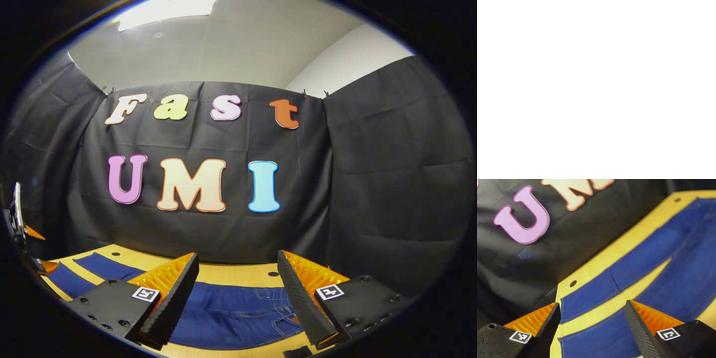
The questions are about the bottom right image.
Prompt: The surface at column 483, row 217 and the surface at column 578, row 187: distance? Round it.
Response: A string stretched from the surface at column 483, row 217 to the surface at column 578, row 187 would measure 61 cm.

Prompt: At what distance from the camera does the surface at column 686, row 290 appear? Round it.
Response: The distance between the camera and the surface at column 686, row 290 comes out to 27 cm.

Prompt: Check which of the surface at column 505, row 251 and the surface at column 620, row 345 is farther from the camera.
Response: Of the surface at column 505, row 251 and the surface at column 620, row 345, the one with the larger depth is the surface at column 505, row 251.

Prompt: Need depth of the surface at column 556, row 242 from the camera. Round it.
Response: Measured from the camera, the surface at column 556, row 242 is 69 cm away.

